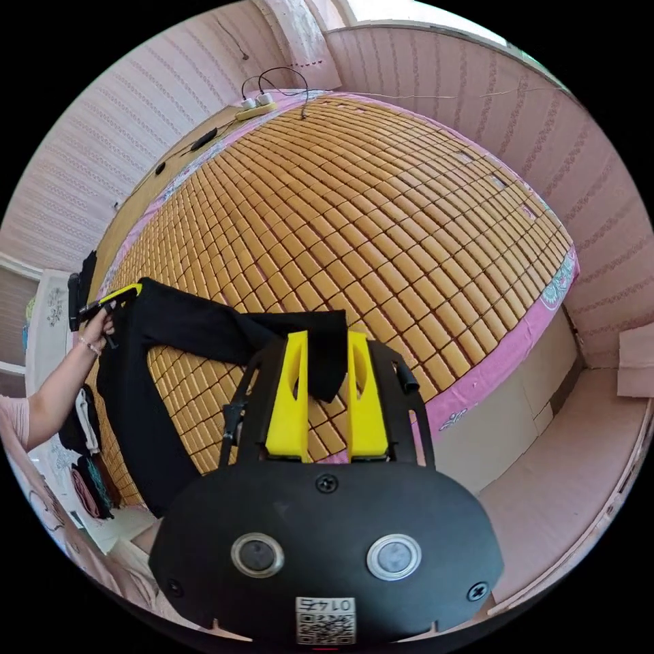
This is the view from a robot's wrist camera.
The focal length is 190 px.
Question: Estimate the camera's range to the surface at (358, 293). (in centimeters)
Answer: 24.4 cm

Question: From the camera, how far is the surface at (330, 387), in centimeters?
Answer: 22.9 cm

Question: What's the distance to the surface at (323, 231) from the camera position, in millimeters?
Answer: 271 mm

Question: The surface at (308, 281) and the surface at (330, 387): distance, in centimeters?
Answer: 14.8 cm

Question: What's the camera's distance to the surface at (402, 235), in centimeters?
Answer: 24.3 cm

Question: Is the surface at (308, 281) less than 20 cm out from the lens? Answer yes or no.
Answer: no

